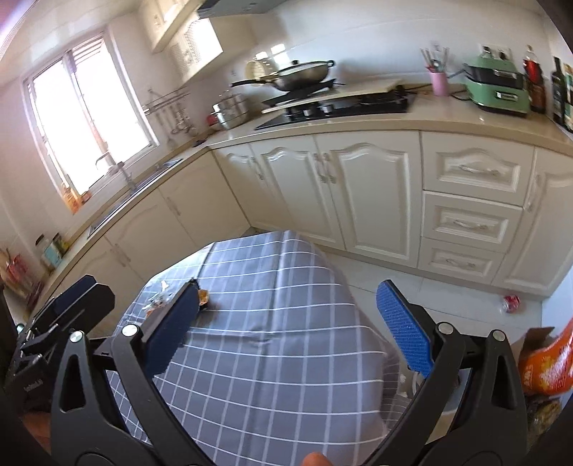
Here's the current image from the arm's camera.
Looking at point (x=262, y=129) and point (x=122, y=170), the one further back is point (x=122, y=170).
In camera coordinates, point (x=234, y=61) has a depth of 1379 mm.
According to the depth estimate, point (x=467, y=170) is 504 mm from the camera.
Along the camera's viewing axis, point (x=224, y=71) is 1508 mm out.
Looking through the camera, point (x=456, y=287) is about 821 mm away.
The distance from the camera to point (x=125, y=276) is 1017 mm.
